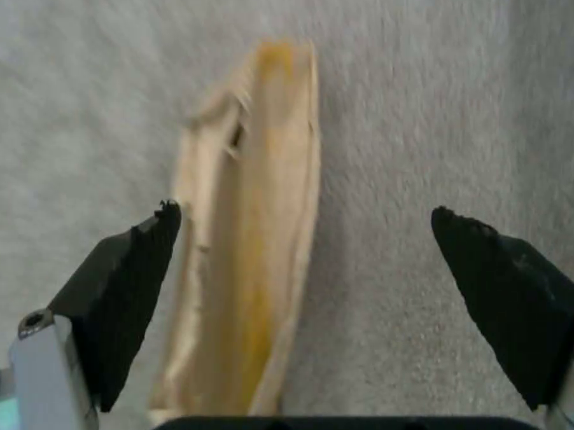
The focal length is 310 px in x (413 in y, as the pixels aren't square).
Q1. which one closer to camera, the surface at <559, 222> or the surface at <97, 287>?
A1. The surface at <97, 287>

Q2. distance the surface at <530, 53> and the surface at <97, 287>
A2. 10.1 inches

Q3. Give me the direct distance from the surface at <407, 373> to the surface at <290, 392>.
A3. 2.7 inches

